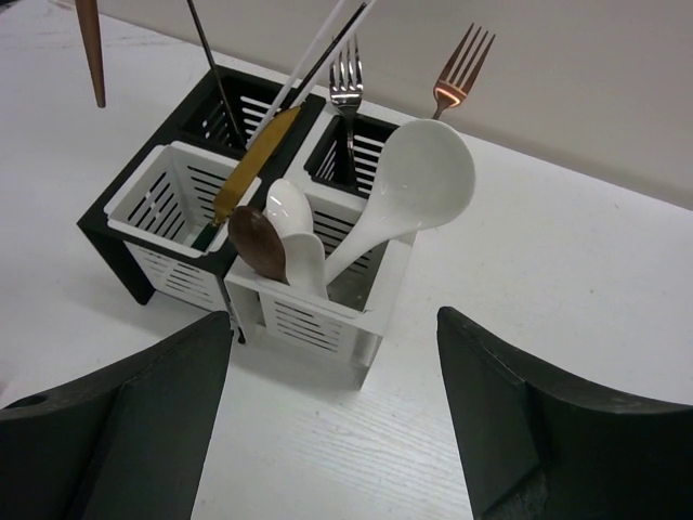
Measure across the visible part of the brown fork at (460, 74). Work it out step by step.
Actual size ≈ 2.5 cm
Edges: (445, 66), (474, 82)
Size in the image = √((474 - 445)² + (82 - 66)²) = 33 px
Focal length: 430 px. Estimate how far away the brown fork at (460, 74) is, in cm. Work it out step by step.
Distance = focal length × actual size / size in the image = 430 × 2.5 / 33 = 32.6 cm
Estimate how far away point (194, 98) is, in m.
0.350
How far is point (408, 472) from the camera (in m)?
0.342
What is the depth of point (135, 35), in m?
0.583
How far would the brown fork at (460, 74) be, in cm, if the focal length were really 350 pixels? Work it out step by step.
Distance = focal length × actual size / size in the image = 350 × 2.5 / 33 = 26.5 cm
